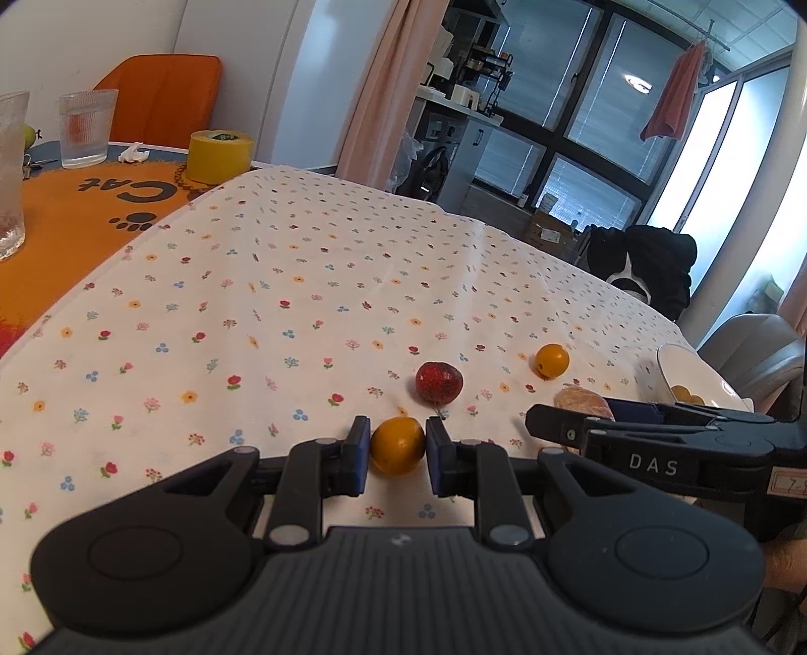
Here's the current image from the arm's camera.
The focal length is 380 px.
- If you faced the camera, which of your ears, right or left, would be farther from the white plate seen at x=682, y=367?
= right
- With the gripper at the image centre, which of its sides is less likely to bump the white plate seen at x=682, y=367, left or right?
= left
